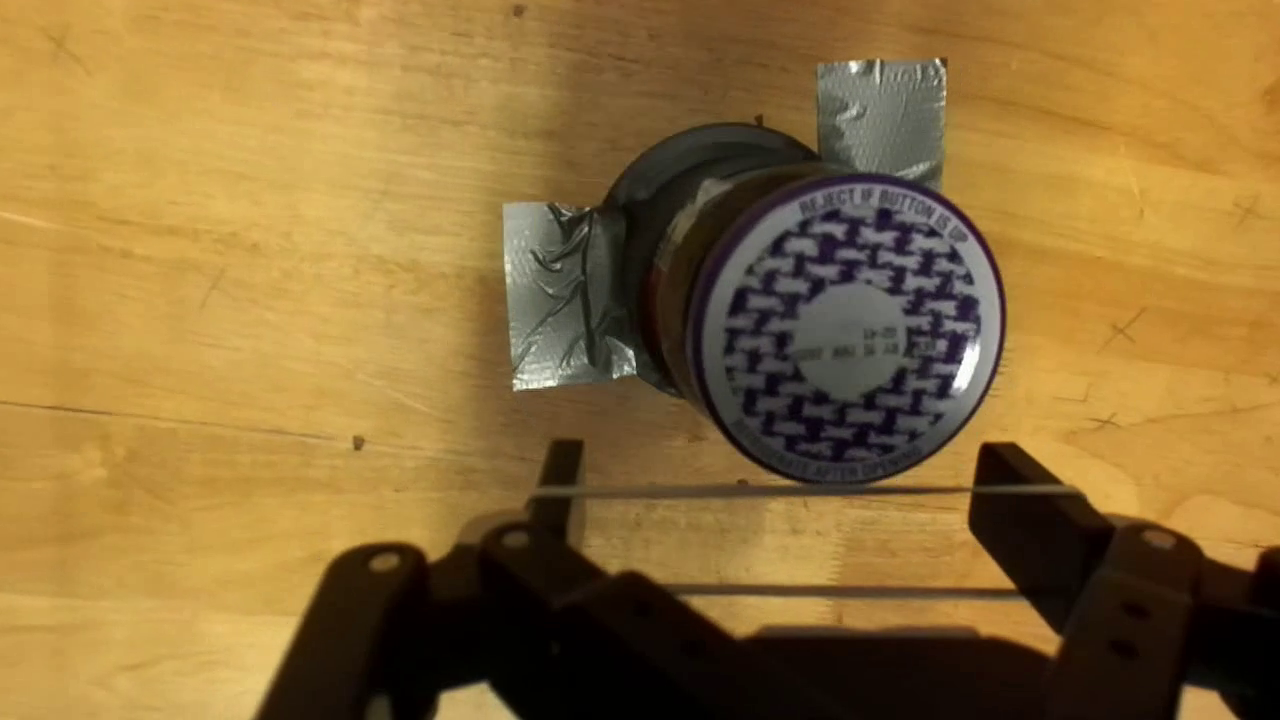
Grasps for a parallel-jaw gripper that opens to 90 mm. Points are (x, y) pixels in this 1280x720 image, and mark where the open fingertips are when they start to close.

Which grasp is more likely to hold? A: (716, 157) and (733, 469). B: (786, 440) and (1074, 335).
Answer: A

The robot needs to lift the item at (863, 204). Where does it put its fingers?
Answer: [[714, 465], [908, 149]]

